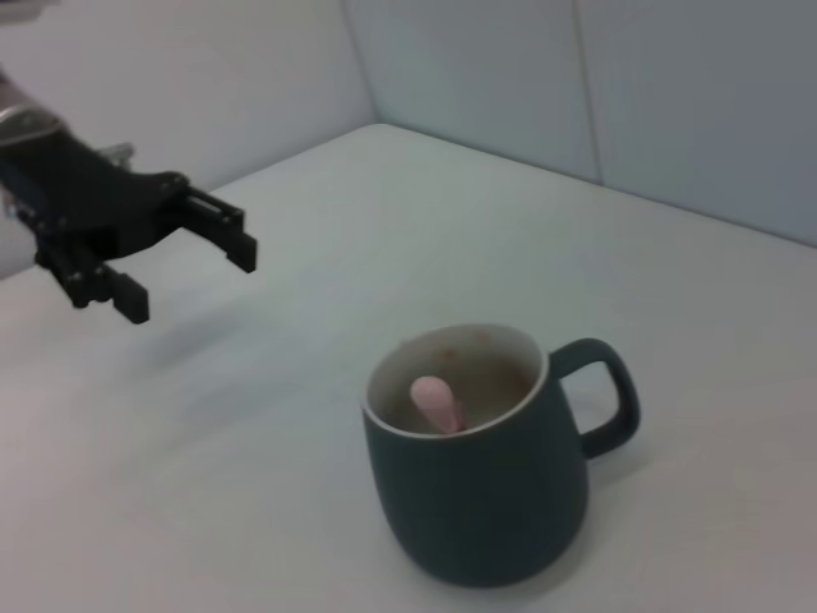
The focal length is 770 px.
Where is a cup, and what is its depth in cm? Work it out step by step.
Position in the image: (492, 447)
Edges: (501, 326), (501, 585)
Size in the image = 585 - 326 = 259 px
Physical size ≈ 11.7 cm
Depth = focal length · physical size / size in the image = 770 · 11.7 / 259 = 34.8 cm
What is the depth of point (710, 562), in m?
0.333
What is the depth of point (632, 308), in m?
0.496
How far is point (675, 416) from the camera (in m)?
0.407
